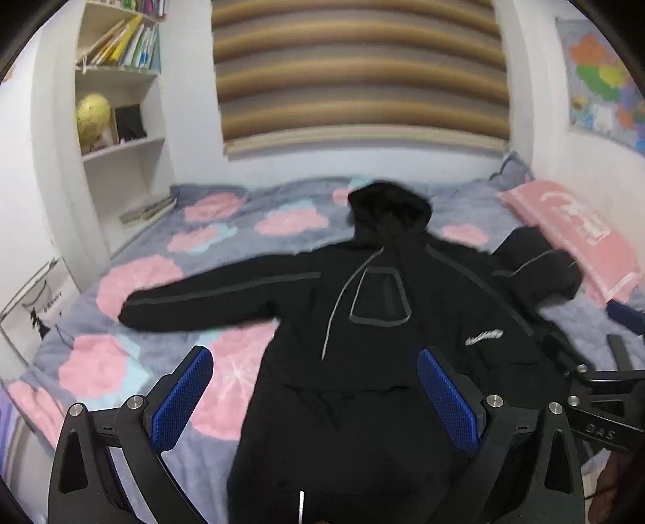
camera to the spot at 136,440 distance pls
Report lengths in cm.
4.2 cm
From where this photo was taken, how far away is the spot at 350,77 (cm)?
74.8 cm
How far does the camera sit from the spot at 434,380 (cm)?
8.7 cm
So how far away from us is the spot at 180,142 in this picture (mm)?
920 mm
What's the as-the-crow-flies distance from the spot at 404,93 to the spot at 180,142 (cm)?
101.5 cm
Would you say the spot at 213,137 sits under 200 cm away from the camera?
yes
